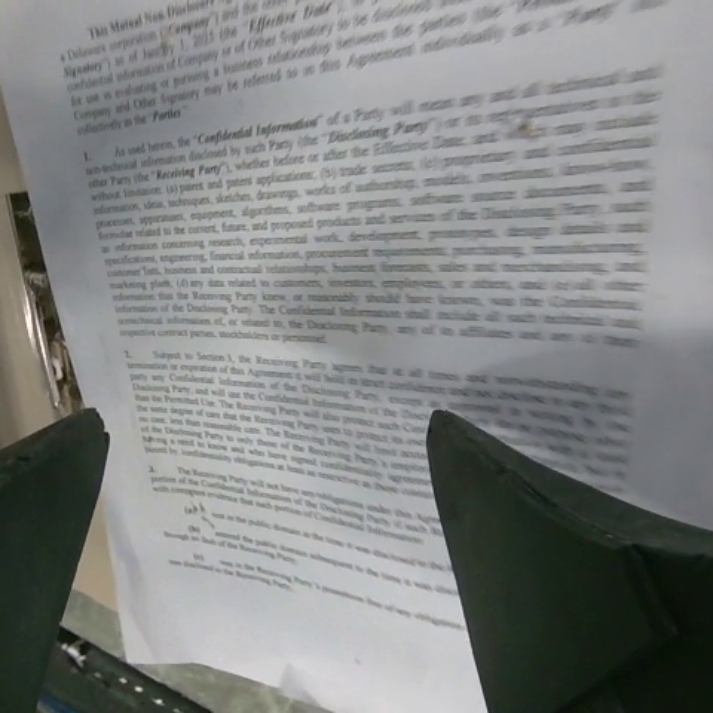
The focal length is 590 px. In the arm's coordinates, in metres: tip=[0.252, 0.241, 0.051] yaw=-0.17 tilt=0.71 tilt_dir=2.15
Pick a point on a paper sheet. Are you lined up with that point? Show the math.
Paper sheet: pixel (334, 222)
Where the gripper would land, going straight down: (329, 376)
Gap right in the image ≈ 0.001 m
Gap up in the image ≈ 0.047 m
Image right, in the arm's axes = (cos(yaw), sin(yaw)) = (cos(-0.17), sin(-0.17)) = (0.986, -0.169)
Image up, in the arm's axes = (-sin(yaw), cos(yaw)) = (0.169, 0.986)
Move = gap right × image right + gap up × image up = 0.001 × (0.986, -0.169) + 0.047 × (0.169, 0.986) = (0.009, 0.046) m
New position = tip + move = (0.252, 0.241) + (0.009, 0.046) = (0.261, 0.287) m
Distance to move = √(0.009² + 0.046²) = 0.047 m
Lined up (within 0.02 m)? 0.047 ≥ 0.02, so no
